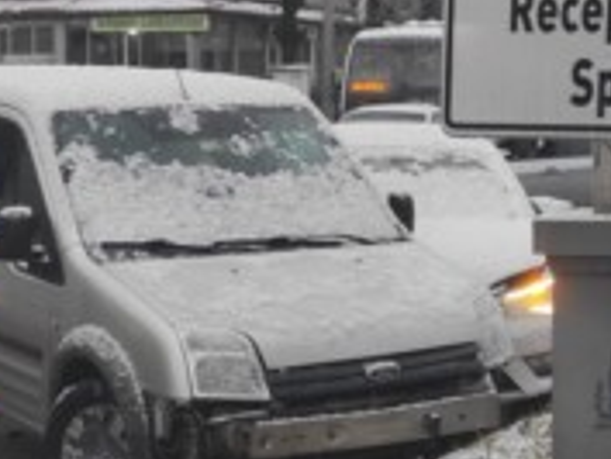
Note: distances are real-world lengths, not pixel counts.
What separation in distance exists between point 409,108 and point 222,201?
10.1 metres

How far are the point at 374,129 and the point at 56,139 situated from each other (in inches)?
153

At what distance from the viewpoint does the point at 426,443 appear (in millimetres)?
6615

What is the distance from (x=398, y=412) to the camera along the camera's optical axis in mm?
6509

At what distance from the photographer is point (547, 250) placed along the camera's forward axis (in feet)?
19.6

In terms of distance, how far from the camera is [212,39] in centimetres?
4283

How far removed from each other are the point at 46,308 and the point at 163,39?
33909mm

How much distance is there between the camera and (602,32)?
4.02 m

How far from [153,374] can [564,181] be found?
8.36 m

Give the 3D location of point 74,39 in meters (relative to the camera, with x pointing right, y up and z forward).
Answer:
(-5.34, 4.37, 39.01)

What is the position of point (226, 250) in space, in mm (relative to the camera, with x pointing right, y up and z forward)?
(-344, -89, 7292)

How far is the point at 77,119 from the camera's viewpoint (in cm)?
775

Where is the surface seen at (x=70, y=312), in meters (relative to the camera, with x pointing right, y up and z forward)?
(-0.97, -0.34, 6.97)

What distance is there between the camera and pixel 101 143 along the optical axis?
7666 mm

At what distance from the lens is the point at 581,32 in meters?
4.04

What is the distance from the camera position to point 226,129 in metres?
8.04

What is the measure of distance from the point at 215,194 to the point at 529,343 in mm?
1788
